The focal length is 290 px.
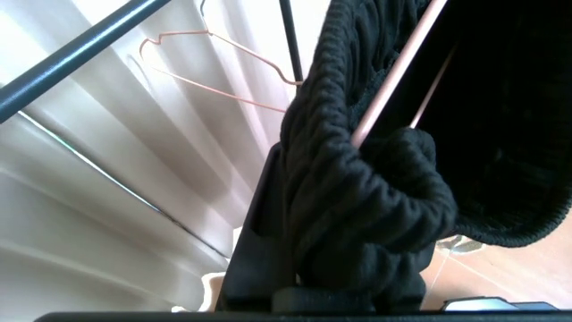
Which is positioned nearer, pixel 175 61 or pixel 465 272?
pixel 175 61

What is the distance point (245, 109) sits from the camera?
1.052 m

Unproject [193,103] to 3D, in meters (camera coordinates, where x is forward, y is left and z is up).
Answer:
(0.869, 0.266, 0.172)

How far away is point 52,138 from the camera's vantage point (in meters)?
0.572

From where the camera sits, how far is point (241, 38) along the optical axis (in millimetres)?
907

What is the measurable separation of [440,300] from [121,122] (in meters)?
1.279

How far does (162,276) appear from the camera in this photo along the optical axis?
3.446 feet

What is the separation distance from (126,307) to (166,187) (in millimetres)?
437

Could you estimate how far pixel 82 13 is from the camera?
1.745ft

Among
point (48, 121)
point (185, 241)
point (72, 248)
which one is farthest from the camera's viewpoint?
point (185, 241)

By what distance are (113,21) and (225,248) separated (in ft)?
3.691

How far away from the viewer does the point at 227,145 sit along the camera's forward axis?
1.101 meters

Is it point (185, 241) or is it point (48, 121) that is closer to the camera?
point (48, 121)

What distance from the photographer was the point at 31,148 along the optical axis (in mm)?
557

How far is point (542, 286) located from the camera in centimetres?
111.0

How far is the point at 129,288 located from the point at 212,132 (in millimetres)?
573

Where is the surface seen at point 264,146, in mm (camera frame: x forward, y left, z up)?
(1297, 80, 66)

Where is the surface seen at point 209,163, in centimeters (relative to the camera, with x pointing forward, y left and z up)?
(99.0, 24.8, -0.7)

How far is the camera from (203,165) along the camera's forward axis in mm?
970

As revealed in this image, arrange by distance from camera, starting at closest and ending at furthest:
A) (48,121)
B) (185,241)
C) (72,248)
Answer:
(48,121)
(72,248)
(185,241)

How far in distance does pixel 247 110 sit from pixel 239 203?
41.4 centimetres

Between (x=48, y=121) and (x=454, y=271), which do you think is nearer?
(x=48, y=121)

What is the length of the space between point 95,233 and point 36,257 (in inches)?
5.02
